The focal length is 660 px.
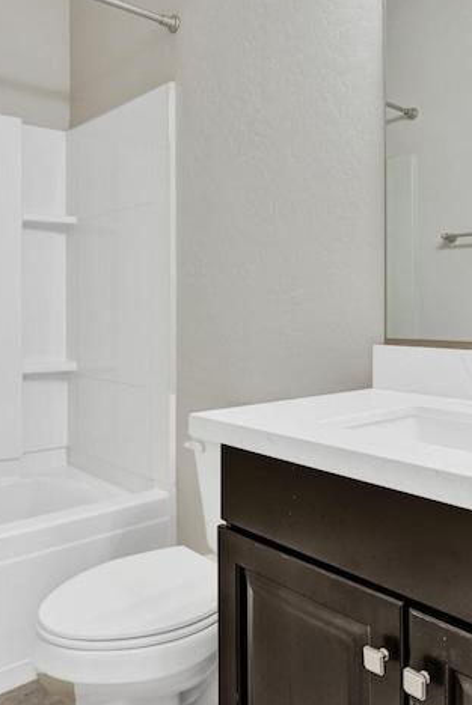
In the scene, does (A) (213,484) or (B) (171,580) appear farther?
(B) (171,580)

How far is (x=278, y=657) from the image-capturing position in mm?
1081

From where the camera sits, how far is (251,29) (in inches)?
71.1

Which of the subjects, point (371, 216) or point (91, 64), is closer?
point (371, 216)

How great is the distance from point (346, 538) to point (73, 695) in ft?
2.62

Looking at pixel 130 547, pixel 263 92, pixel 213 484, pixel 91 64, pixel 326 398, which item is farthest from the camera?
pixel 91 64

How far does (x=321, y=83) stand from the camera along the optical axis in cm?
162

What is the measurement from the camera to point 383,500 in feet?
2.92

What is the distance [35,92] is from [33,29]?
0.26 m

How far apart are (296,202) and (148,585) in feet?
3.34

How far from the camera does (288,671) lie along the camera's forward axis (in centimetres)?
106

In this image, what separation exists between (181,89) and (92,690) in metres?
1.69

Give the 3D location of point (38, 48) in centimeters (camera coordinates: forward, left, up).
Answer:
(258, 81, 125)

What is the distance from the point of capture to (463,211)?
1.37 metres

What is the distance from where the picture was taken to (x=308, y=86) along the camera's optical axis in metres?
1.66

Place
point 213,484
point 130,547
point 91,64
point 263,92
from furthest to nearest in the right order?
1. point 91,64
2. point 130,547
3. point 263,92
4. point 213,484

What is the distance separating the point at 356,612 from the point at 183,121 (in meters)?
1.62

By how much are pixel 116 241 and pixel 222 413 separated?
141 centimetres

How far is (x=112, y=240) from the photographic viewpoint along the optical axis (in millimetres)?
2444

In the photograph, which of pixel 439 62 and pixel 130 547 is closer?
pixel 439 62

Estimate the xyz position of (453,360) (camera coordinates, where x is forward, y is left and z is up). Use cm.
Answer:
(138, -44, -1)

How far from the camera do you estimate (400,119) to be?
146 cm

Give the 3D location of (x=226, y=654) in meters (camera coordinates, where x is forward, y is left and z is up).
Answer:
(1.17, 0.02, -0.51)
